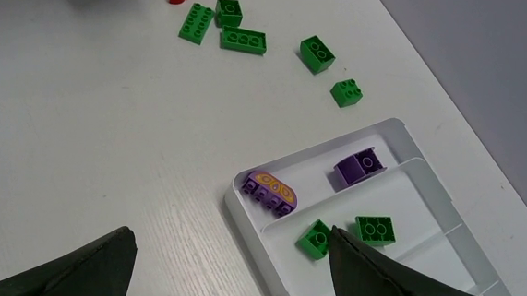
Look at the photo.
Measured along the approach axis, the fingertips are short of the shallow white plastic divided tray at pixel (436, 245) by 16.9 cm.
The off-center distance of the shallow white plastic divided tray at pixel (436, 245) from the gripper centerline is 25.5 cm to the right.
